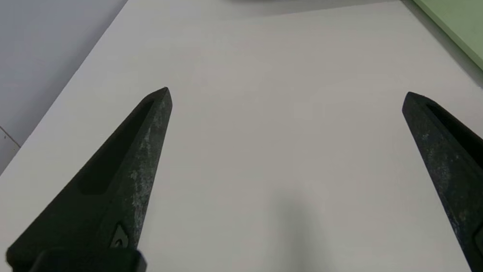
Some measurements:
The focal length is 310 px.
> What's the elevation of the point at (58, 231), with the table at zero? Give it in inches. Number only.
5.2
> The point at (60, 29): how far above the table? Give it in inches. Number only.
1.6
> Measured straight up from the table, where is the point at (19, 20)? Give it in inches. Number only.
3.1
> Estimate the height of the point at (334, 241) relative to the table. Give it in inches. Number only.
0.0
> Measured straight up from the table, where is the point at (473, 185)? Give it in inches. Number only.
4.4
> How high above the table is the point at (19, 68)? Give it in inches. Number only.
1.7
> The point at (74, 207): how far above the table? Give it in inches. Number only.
5.1
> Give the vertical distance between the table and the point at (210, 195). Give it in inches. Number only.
0.0
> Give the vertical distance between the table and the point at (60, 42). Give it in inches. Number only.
1.2
